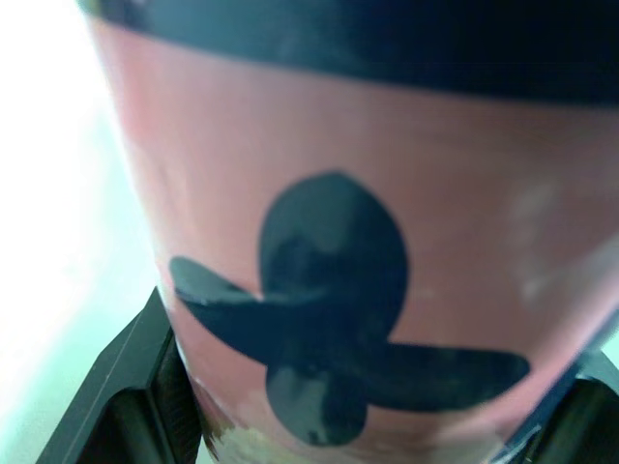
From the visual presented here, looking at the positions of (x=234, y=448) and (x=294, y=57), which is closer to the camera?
(x=294, y=57)

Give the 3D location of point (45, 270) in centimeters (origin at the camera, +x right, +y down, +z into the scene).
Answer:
(-8.7, 1.3, 12.4)

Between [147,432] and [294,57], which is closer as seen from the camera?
[294,57]

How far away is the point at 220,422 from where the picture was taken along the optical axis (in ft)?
0.21

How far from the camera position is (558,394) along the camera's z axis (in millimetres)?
62

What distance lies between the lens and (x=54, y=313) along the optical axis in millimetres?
117

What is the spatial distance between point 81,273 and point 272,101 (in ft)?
0.37

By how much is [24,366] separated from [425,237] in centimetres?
12.2

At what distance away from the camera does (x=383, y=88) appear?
0.131ft

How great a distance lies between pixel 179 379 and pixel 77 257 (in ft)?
0.28

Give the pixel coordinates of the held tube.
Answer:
(338,242)

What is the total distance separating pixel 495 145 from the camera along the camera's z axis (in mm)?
42

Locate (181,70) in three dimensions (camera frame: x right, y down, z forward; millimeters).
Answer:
(-15, -19, 45)

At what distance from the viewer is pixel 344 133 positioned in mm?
42

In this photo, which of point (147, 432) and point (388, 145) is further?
point (147, 432)

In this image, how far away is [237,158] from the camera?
4.6 centimetres

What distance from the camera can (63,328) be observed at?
0.377ft

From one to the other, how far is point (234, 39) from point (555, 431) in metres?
0.08
